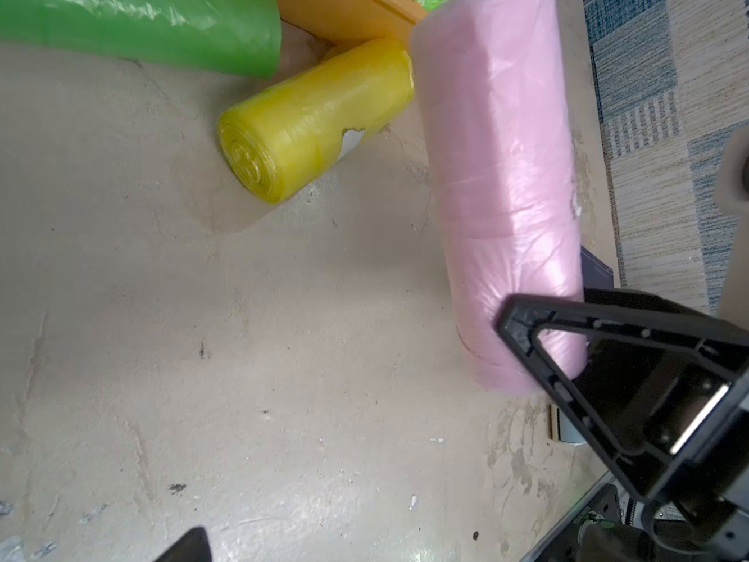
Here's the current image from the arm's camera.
Q: Mirror the photo across its vertical centre line. From the pink roll seen at column 484, row 45, which way is the green plastic roll seen at column 222, row 36 now, left or right?
A: right
Q: If you cut out the pink roll seen at column 484, row 45 and the green plastic roll seen at column 222, row 36 and pasted them in a row keeping their left-to-right order, which would be leftmost, the pink roll seen at column 484, row 45 or the green plastic roll seen at column 222, row 36?
A: the green plastic roll
